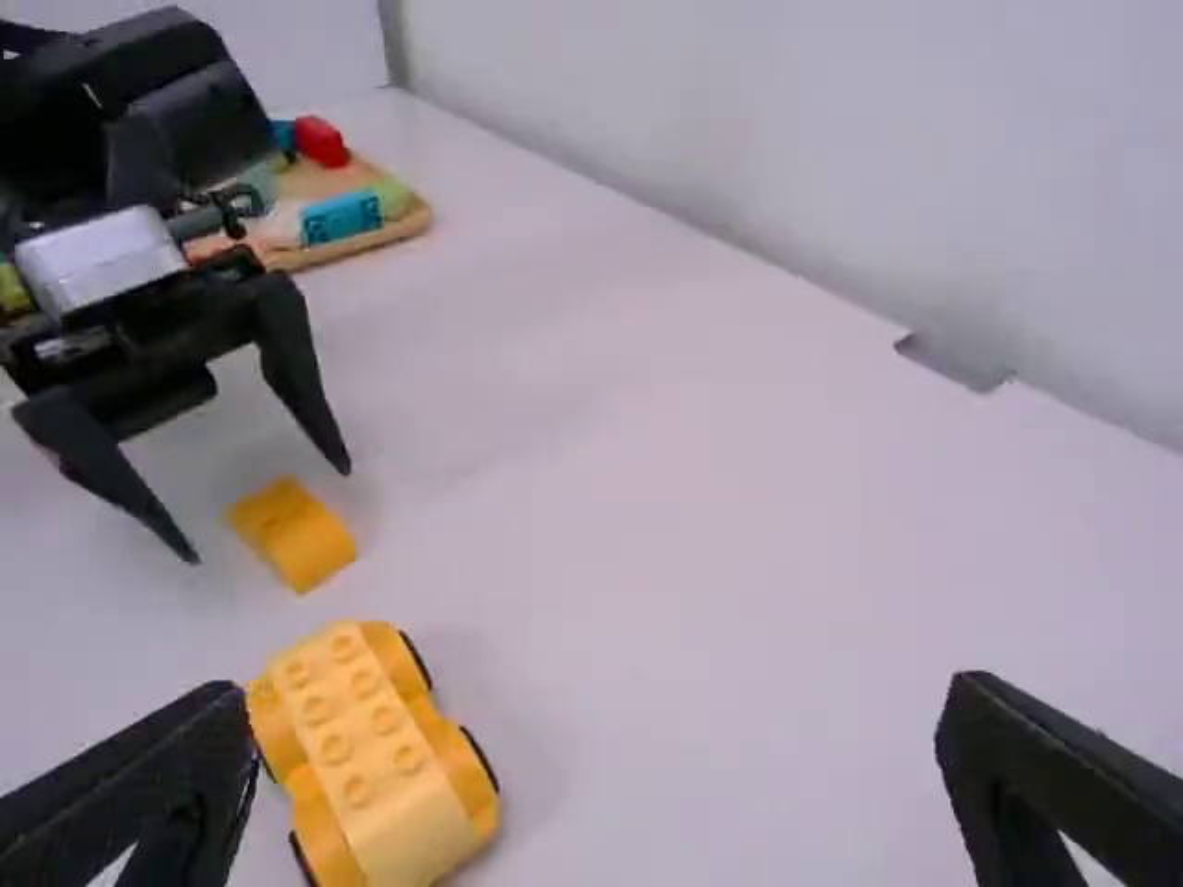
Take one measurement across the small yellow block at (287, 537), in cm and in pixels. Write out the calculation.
Actual span ≈ 3.3 cm
Opposite edges: (264, 561), (320, 505)
Span in the image = √((320 − 264)² + (561 − 505)²) = 79 px
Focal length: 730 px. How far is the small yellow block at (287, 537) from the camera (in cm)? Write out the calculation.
Depth = focal length × actual span ÷ span in the image = 730 × 3.3 ÷ 79 = 30.5 cm
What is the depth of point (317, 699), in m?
0.234
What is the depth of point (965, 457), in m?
0.385
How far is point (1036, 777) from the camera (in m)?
0.075
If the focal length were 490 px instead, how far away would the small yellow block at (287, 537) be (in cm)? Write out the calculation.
Depth = focal length × actual span ÷ span in the image = 490 × 3.3 ÷ 79 = 20.5 cm
